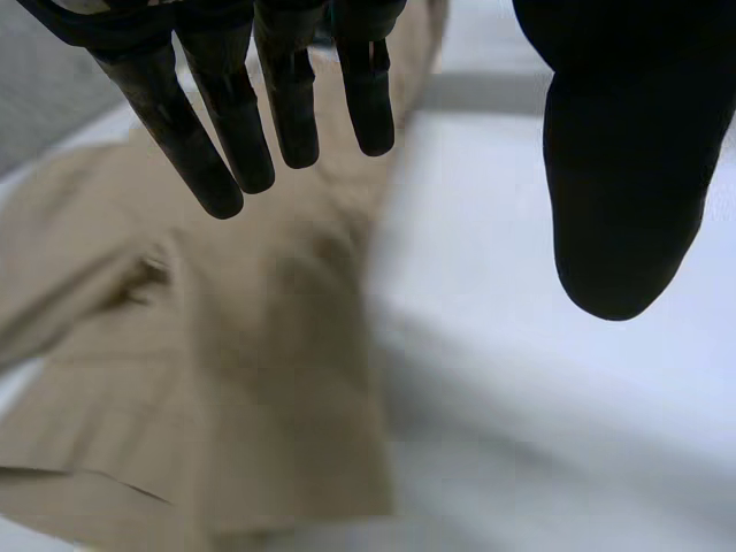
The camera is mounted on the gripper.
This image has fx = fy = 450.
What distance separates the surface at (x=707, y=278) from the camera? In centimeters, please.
24.4 centimeters from the camera.

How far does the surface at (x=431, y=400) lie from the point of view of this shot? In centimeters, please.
Estimated at 23.4 centimeters.

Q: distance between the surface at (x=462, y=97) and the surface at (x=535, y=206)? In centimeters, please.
approx 16.1 centimeters

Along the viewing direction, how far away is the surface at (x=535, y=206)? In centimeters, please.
Somewhere near 29.7 centimeters.

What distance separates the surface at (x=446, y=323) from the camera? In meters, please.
It's 0.260 meters away.

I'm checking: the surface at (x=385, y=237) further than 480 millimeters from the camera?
nope

